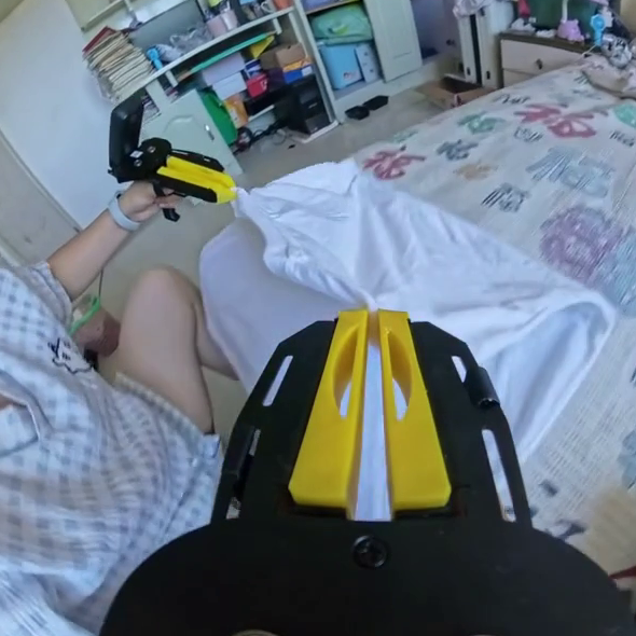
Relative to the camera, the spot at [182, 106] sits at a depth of 159 cm.
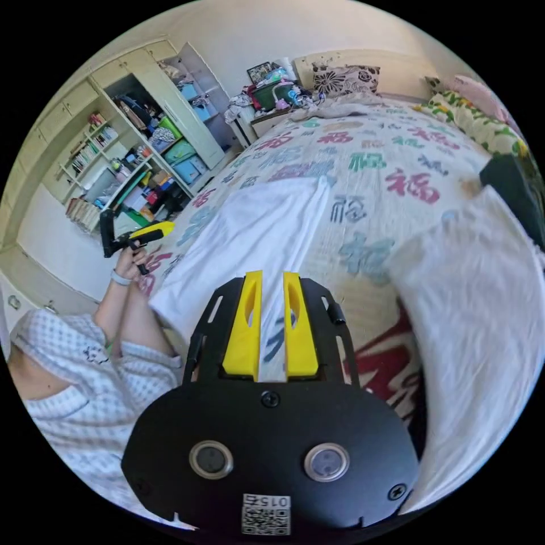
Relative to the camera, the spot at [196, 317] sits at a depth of 27 cm.
